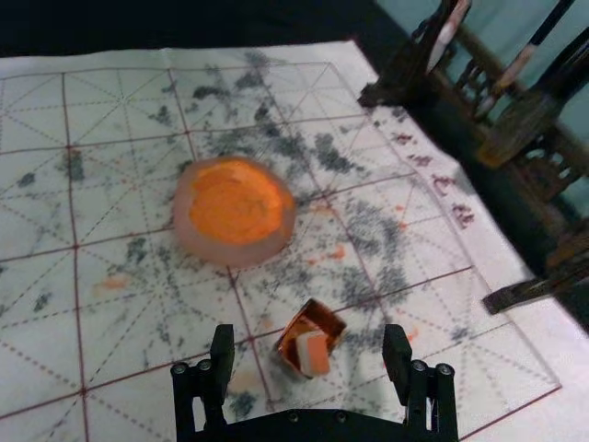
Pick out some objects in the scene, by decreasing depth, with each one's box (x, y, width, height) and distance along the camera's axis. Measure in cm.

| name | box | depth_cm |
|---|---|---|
| calligraphy brush | [426, 0, 45, 73] | 32.9 |
| dark wooden brush stand | [359, 0, 230, 314] | 28.0 |
| orange paint dish | [174, 157, 121, 110] | 27.9 |
| calligraphy brush | [477, 28, 112, 140] | 25.9 |
| white grid calligraphy mat | [0, 43, 560, 399] | 23.5 |

